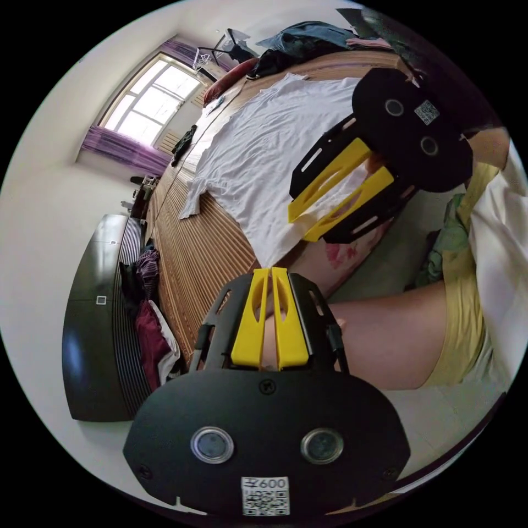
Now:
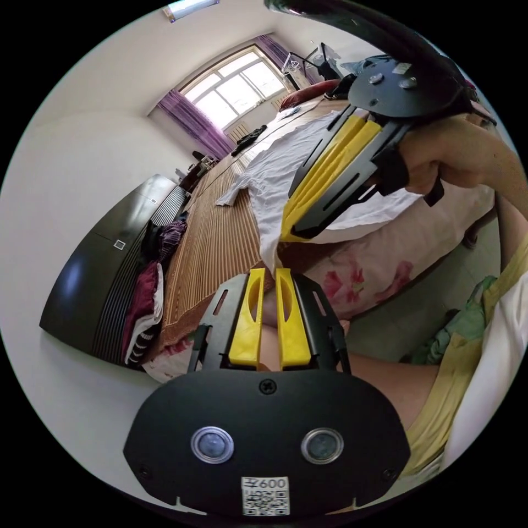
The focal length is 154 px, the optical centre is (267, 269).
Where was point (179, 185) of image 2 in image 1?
[130, 216]
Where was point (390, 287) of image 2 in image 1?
[376, 233]
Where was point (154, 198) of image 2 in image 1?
[112, 239]
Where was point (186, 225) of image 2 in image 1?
[158, 252]
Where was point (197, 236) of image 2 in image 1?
[176, 257]
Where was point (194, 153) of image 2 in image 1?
[132, 179]
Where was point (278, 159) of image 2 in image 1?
[226, 152]
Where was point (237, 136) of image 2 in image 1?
[168, 146]
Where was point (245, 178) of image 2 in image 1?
[200, 182]
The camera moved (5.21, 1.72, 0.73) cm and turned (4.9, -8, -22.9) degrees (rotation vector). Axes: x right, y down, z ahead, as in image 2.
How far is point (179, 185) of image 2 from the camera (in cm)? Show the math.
Match in image 1: (130, 216)
Lens distortion: too large to triangulate
Depth by eye ≈ 231.9 cm
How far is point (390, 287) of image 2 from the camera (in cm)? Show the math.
Match in image 1: (376, 233)
Lens distortion: too large to triangulate
Depth by eye ≈ 26.3 cm
